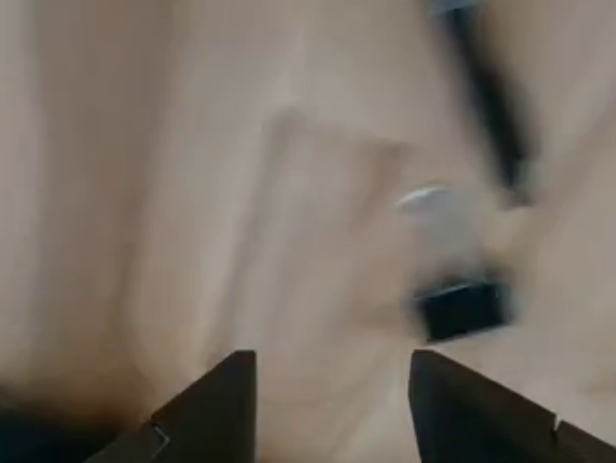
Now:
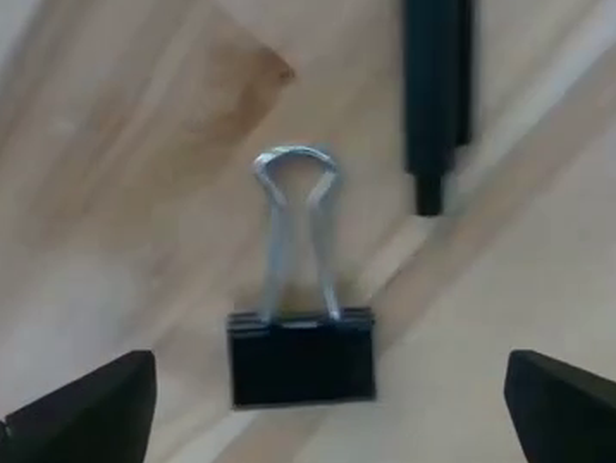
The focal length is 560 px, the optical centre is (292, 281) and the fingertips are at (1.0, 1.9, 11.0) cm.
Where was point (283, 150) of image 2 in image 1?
[414, 194]
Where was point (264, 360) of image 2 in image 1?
[439, 312]
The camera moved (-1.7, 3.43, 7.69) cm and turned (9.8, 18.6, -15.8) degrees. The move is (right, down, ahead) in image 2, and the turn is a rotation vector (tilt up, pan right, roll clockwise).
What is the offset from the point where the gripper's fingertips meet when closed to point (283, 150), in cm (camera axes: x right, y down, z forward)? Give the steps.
In image 1: (414, 194)
Lens distortion: small
With the camera's turn undone = (414, 194) rotated by (-9.8, -18.6, 15.8) degrees = (237, 302)
Parallax in y = 302 − 150 = 152 px
Pixels from centre = 302 − 281 = 21 px
Depth = (focal length × move down − pixels from centre × move ahead) / parallax = (560 × 3.43 − 21 × 7.69) / 152 = (1920.8 − 161.49) / 152 = 1759.31 / 152 = 11.6 cm
Right of the camera = (x − centre x) × depth / focal length = (283 − 292) × 11.6 / 560 = -0.2 cm
Down from the camera = (y − centre y) × depth / focal length = (150 − 281) × 11.6 / 560 = -2.7 cm
Offset = (right, down, depth) − fingertips = (-0.2, -2.7, 11.6) − (1.0, 1.9, 11.0) = (-1.2, -4.6, 0.6) cm
Between the fingers? no
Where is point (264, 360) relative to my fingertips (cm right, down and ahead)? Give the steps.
In image 1: (439, 312)
Lens distortion: small
With the camera's turn undone = (439, 312) rotated by (-9.8, -18.6, 15.8) degrees = (230, 422)
Parallax in y = 422 − 360 = 62 px
Pixels from centre = 422 − 281 = 141 px
Depth = (focal length × move down − pixels from centre × move ahead) / parallax = (560 × 3.43 − 141 × 7.69) / 62 = (1920.8 − 1084.29) / 62 = 836.51 / 62 = 13.5 cm
Right of the camera = (x − centre x) × depth / focal length = (264 − 292) × 13.5 / 560 = -0.7 cm
Down from the camera = (y − centre y) × depth / focal length = (360 − 281) × 13.5 / 560 = 1.9 cm
Offset = (right, down, depth) − fingertips = (-0.7, 1.9, 13.5) − (1.0, 1.9, 11.0) = (-1.7, 0.0, 2.5) cm
Between the fingers? no
